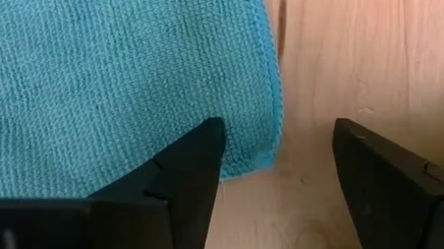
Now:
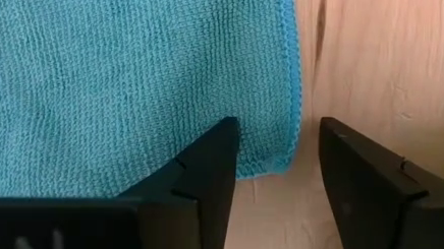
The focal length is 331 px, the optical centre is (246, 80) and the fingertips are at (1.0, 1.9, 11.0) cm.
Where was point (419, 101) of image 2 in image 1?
[381, 93]
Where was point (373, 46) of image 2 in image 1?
[334, 40]
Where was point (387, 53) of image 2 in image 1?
[348, 47]
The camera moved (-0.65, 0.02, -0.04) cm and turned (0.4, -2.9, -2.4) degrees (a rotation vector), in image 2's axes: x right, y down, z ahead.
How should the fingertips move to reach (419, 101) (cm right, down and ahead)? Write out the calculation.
In image 1: (381, 93)
Lens distortion: small
Without the rotation = (381, 93) rotated by (-0.4, 2.9, 2.4) degrees = (400, 102)
Disparity in x = 400 - 419 = -19 px
Pixels from centre = 400 - 246 = 154 px
Depth = (focal length * move right - pixels from centre * move ahead) / disparity = (331 * (-0.65) - 154 * (-0.04)) / (-19) = (-215.15 - (-6.16)) / (-19) = -208.99 / (-19) = 11.0 cm
Right of the camera = (x - centre x) * depth / focal length = (419 - 246) * 11.0 / 331 = 5.7 cm
Down from the camera = (y - centre y) * depth / focal length = (101 - 80) * 11.0 / 331 = 0.7 cm
From the fingertips = (right, down, depth) - fingertips = (5.7, 0.7, 11.0) - (1.0, 1.9, 11.0) = (4.7, -1.2, 0.0) cm
Between the fingers? maybe
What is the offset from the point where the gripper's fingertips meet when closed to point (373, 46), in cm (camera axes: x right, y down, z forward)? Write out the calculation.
In image 1: (334, 40)
Lens distortion: small
Without the rotation = (334, 40) rotated by (-0.4, 2.9, 2.4) degrees = (354, 46)
Disparity in x = 354 - 373 = -19 px
Pixels from centre = 354 - 246 = 108 px
Depth = (focal length * move right - pixels from centre * move ahead) / disparity = (331 * (-0.65) - 108 * (-0.04)) / (-19) = (-215.15 - (-4.32)) / (-19) = -210.83 / (-19) = 11.1 cm
Right of the camera = (x - centre x) * depth / focal length = (373 - 246) * 11.1 / 331 = 4.3 cm
Down from the camera = (y - centre y) * depth / focal length = (46 - 80) * 11.1 / 331 = -1.1 cm
From the fingertips = (right, down, depth) - fingertips = (4.3, -1.1, 11.1) - (1.0, 1.9, 11.0) = (3.3, -3.0, 0.1) cm
Between the fingers? no
